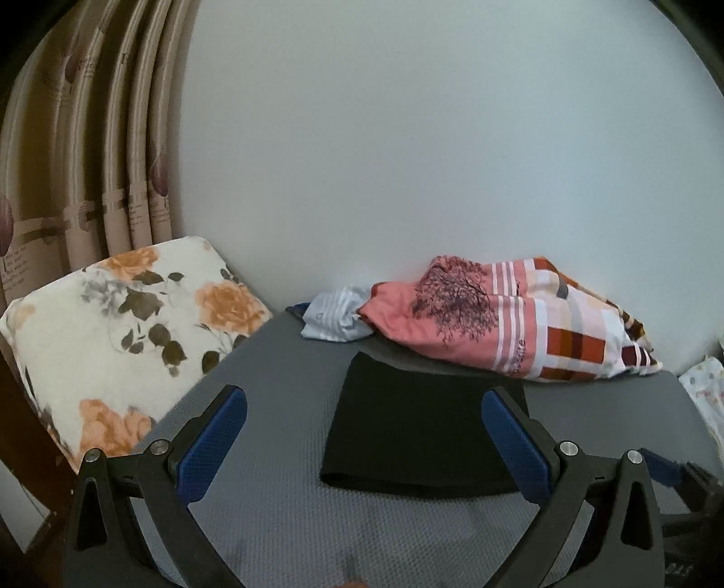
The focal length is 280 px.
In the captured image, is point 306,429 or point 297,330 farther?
point 297,330

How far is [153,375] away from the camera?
0.367 metres

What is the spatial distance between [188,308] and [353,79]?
0.622 metres

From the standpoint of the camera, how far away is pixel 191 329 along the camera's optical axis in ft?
1.568

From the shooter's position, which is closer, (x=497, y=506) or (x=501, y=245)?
(x=497, y=506)

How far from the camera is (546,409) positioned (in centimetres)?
39.9

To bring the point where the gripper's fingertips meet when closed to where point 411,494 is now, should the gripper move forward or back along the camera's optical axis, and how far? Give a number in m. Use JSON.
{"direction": "forward", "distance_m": 0.147}

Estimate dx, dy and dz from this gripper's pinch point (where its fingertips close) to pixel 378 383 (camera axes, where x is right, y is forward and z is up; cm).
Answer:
(2.2, 29.2, -8.6)

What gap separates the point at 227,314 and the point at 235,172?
39.3cm

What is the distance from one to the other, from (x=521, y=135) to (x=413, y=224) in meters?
0.330

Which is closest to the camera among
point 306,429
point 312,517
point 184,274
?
point 312,517

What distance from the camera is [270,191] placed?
64.3 cm

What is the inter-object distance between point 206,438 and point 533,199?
66.4cm

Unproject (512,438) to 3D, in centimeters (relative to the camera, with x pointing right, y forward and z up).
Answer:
(5.3, 8.1, -4.7)

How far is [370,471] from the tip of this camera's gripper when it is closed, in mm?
216

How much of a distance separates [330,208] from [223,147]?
38.2 centimetres

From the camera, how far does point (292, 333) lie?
1.951 feet

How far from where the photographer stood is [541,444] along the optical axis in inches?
2.64

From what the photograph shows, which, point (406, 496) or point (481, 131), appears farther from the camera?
point (481, 131)

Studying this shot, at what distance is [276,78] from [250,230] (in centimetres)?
42.6

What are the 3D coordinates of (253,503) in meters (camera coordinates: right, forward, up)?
(-0.134, 0.256, -0.238)

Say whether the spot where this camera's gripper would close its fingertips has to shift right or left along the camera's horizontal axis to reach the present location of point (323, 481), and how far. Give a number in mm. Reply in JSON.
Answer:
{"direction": "left", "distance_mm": 49}

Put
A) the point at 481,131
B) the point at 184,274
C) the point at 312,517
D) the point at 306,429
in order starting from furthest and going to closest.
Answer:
the point at 184,274 > the point at 481,131 > the point at 306,429 > the point at 312,517

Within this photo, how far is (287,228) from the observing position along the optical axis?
2.209 ft

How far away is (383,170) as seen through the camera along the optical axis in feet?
1.846

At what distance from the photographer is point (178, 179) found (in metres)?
0.690

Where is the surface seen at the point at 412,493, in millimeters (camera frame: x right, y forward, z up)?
(58, 277, -224)
